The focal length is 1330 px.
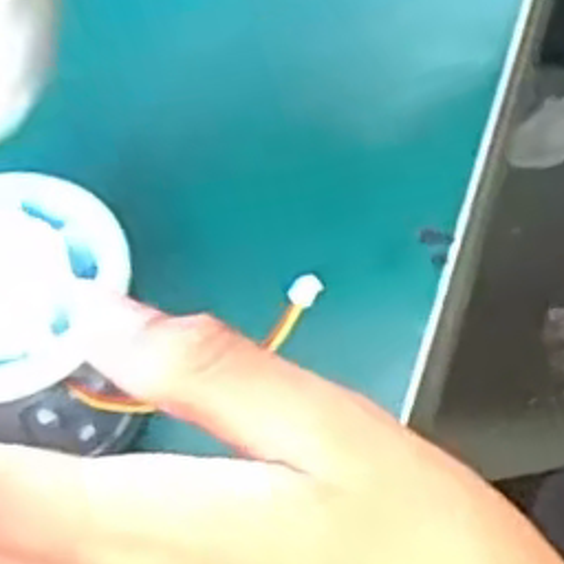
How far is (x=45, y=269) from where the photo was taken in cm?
29.2

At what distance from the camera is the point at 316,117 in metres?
0.384

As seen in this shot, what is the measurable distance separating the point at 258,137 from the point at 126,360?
127mm

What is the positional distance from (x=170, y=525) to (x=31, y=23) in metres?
0.115

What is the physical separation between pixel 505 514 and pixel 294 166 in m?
0.157

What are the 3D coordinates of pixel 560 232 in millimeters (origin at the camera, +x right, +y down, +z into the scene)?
(258, -46, 1221)

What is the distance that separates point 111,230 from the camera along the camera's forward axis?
29.8 centimetres

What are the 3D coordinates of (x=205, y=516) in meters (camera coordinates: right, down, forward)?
(-0.014, 0.042, 0.241)

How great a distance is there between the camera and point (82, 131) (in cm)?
36.6

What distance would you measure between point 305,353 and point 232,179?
0.205 feet

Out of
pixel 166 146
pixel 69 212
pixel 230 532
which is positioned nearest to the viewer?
pixel 230 532

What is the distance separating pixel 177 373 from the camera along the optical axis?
264 mm

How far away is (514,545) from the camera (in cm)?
25.1

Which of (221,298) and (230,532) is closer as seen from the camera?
(230,532)

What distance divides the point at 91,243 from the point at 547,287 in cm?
94.3

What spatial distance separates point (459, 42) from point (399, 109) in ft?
0.098

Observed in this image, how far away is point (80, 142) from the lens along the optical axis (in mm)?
367

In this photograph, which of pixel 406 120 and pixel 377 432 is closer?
pixel 377 432

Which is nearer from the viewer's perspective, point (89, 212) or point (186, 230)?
point (89, 212)

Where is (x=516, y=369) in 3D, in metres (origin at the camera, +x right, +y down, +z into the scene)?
(0.207, 0.077, 1.165)

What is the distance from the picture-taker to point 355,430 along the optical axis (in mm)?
256

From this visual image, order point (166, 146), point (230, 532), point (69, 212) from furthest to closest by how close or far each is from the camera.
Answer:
point (166, 146) → point (69, 212) → point (230, 532)

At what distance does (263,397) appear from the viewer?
0.851 ft
